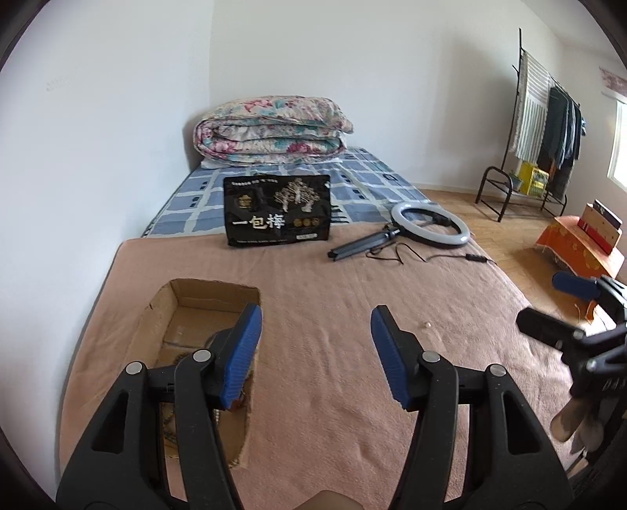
Q: For someone facing the lens head-on, which arm, left or right, could reach the cardboard box at column 179, row 323 without crossing their body?
A: right
Q: To centre the cardboard box at column 179, row 323 in the photo, should the camera be panned left or right?
A: left
